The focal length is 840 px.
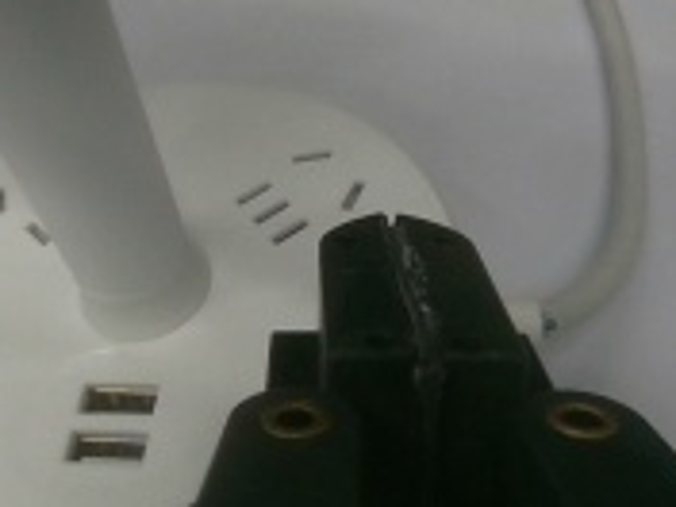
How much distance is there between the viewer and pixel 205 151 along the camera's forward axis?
0.565 feet

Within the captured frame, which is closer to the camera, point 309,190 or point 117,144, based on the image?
point 117,144

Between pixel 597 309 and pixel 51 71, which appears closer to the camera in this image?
pixel 51 71

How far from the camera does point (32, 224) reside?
0.16 m

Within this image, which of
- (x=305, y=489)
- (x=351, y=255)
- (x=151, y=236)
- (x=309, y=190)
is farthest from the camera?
(x=309, y=190)

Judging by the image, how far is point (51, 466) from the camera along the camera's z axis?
0.433ft

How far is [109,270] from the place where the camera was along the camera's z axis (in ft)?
0.44

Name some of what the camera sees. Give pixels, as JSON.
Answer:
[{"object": "white cord", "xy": [616, 113]}]

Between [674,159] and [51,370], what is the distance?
0.15 metres

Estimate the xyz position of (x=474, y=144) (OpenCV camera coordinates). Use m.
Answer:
(0.033, -0.027, 0.208)

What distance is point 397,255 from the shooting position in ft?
0.33

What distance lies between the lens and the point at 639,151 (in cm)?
19.6

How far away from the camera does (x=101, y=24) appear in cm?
10.5

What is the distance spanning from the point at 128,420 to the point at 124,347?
1.4cm

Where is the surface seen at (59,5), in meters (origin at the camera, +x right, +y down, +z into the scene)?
(-0.034, -0.030, 0.099)

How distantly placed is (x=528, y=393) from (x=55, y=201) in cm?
7.6

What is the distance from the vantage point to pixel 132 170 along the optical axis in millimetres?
122

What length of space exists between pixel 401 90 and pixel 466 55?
22 mm
